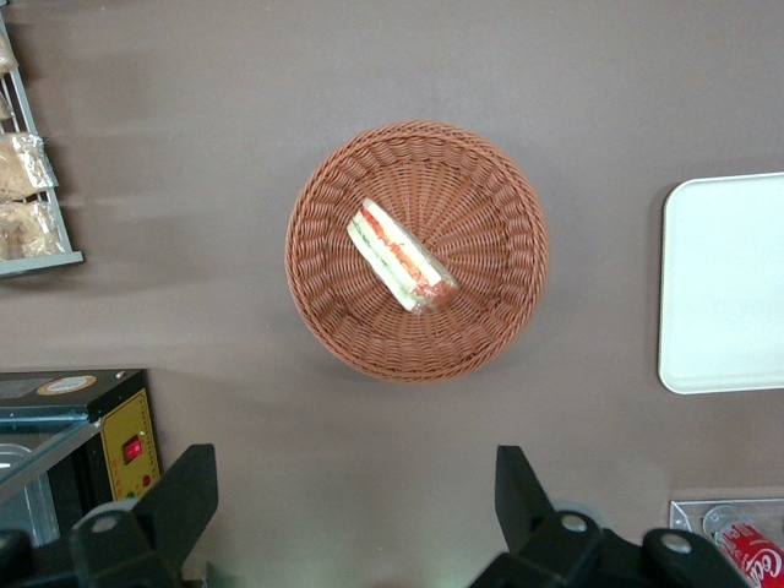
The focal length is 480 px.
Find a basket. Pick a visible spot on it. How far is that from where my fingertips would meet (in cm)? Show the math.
Where the fingertips would meet: pixel (360, 452), depth ≈ 16.3 cm
Basket: pixel (490, 331), depth ≈ 56.5 cm
Forward = object depth − fingertip depth = 56.5 − 16.3 = 40.2 cm
Right of the fingertips ≈ 12.5 cm
Down from the fingertips ≈ -1.6 cm
Straight-line distance = √(forward² + right² + down²) = √(40.2² + 12.5² + (-1.6)²) = 42.1 cm
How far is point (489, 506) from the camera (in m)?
0.65
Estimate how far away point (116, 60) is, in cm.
55.4
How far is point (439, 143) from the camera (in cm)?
51.5
